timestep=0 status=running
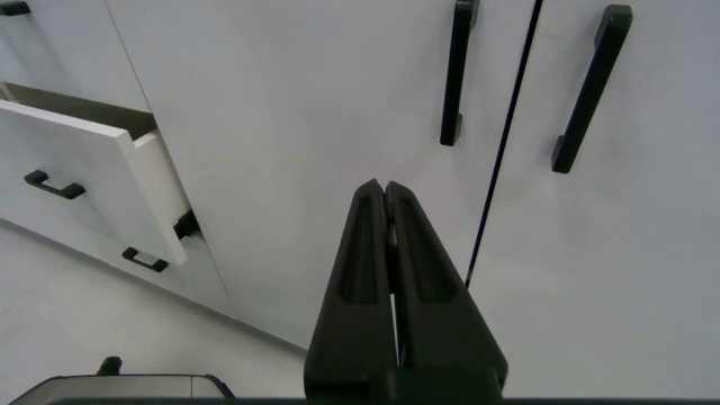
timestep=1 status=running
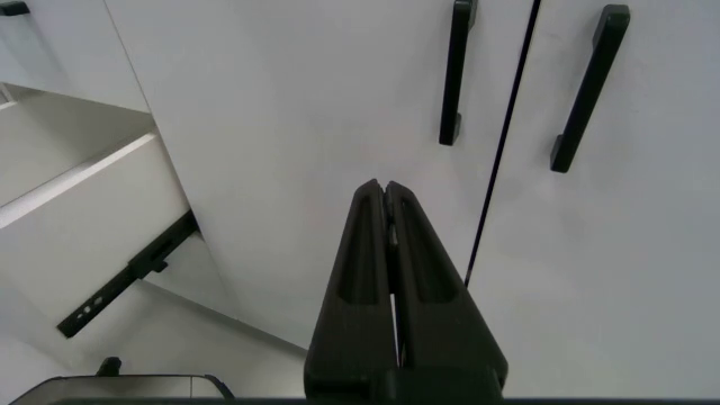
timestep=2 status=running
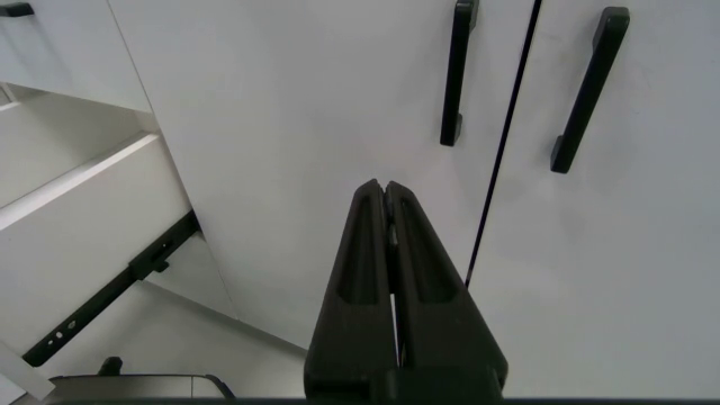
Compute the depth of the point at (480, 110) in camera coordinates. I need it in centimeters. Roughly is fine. 27
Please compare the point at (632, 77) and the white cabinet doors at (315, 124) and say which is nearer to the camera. point at (632, 77)
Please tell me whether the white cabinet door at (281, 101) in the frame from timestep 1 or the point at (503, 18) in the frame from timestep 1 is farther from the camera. white cabinet door at (281, 101) in the frame from timestep 1
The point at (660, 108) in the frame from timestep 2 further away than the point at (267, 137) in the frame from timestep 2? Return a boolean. False
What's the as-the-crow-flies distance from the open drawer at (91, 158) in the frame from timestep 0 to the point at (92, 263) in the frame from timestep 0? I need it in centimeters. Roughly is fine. 59
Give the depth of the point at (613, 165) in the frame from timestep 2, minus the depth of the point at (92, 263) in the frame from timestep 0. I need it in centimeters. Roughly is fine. -69
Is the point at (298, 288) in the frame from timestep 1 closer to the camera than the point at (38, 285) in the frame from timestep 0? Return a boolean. True
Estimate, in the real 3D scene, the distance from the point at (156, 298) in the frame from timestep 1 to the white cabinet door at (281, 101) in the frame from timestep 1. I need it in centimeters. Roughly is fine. 73
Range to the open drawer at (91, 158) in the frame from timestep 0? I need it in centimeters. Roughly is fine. 49
